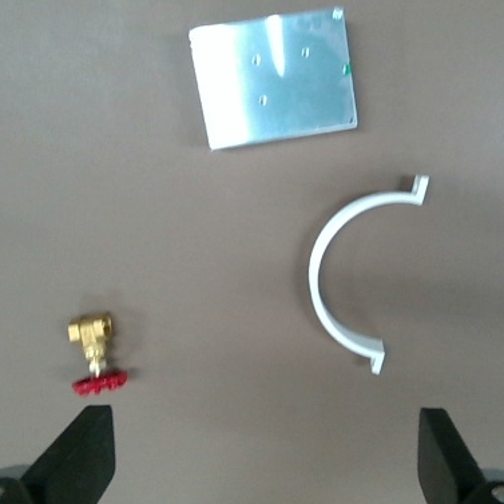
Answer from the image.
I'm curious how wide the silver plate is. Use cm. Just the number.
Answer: 12.9
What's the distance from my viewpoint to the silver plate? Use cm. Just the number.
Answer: 43.9
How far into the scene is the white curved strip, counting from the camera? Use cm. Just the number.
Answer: 51.7
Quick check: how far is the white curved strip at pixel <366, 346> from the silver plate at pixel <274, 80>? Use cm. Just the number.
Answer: 26.9
